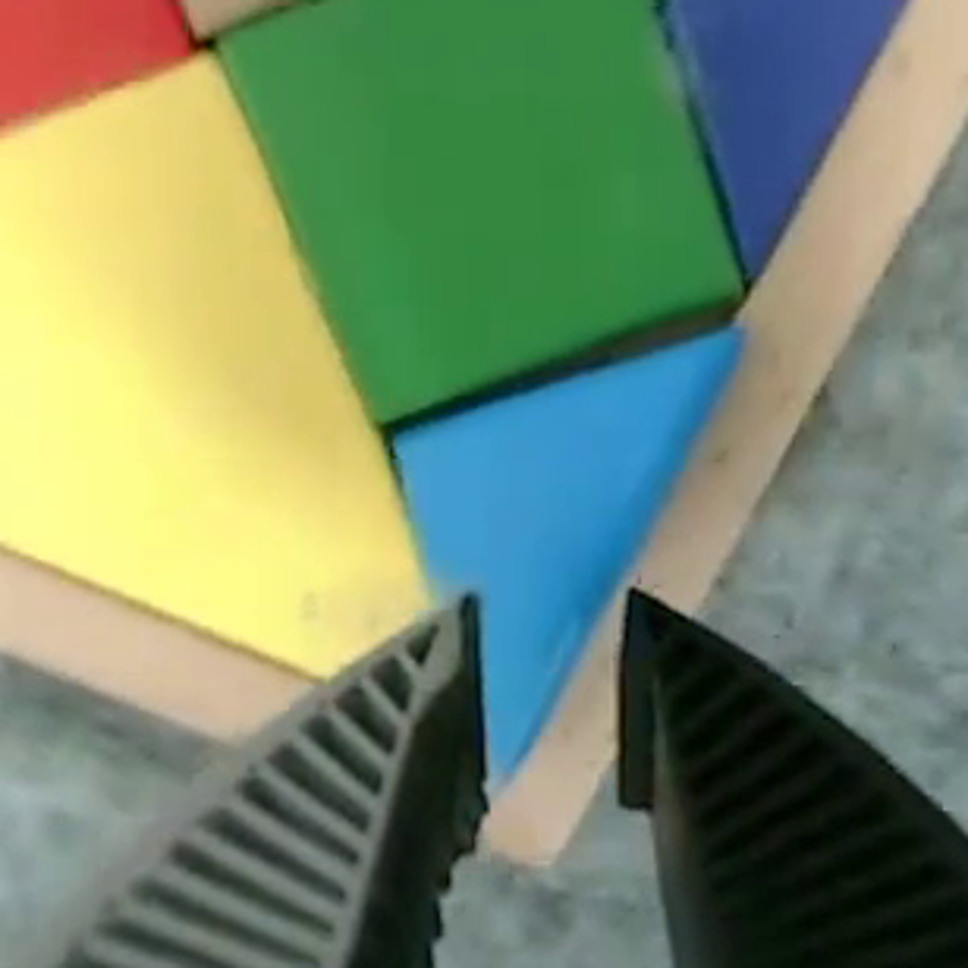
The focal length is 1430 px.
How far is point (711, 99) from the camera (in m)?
0.121
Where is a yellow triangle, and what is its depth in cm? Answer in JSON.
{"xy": [48, 366], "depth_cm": 12.7}
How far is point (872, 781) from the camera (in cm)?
10.0
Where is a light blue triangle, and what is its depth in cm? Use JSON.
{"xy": [554, 495], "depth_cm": 13.0}
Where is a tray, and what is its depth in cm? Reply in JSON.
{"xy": [878, 224], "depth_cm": 12.3}
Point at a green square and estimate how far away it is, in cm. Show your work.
Location: (479, 146)
Edge pixels: (292, 238), (681, 93)
Span in pixels = sqrt((681 - 292)^2 + (238 - 93)^2) = 415 px
Real span: about 3.5 cm
Distance from the camera = focal length * real span / span in pixels = 1430 * 3.5 / 415 = 12.1 cm
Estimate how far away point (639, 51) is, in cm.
11.8
